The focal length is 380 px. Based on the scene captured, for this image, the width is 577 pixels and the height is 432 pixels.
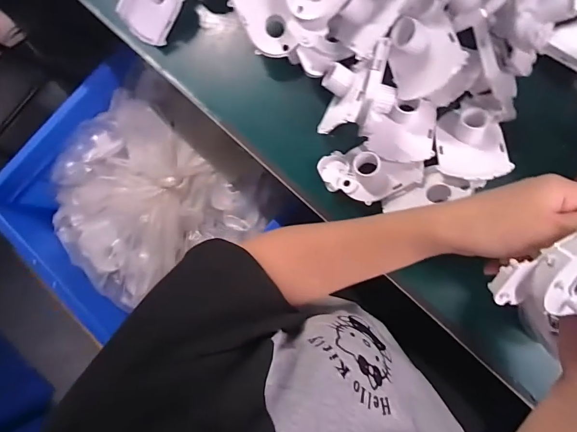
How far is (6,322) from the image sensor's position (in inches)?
46.51

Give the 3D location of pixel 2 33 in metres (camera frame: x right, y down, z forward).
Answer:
(-0.794, -0.506, 1.053)

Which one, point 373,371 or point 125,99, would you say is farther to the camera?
point 125,99

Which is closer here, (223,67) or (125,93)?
(223,67)

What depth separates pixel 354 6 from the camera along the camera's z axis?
0.375 m

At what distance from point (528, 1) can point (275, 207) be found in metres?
0.427

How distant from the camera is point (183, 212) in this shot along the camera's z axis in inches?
24.77

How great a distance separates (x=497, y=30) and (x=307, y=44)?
0.645 feet

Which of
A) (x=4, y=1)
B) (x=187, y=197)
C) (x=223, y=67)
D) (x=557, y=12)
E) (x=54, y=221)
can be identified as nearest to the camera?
(x=557, y=12)

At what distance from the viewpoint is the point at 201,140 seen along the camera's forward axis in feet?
2.084

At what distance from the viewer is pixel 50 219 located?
70.7cm

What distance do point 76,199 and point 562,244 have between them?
695 millimetres

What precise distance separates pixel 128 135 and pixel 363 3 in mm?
464

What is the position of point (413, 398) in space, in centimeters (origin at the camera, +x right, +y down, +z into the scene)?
(11.2, 16.3, 34.0)

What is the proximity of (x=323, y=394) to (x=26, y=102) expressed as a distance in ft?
4.339

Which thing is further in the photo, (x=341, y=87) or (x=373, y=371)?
(x=341, y=87)

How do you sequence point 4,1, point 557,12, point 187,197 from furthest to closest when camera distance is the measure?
point 4,1, point 187,197, point 557,12

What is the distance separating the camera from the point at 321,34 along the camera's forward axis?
38.6 cm

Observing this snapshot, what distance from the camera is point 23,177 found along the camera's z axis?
2.160 ft

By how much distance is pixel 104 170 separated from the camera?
2.251ft

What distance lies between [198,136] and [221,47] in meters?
0.203

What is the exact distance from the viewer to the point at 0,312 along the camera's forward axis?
3.874ft

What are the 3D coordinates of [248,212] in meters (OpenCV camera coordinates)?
(-0.067, -0.005, 0.642)
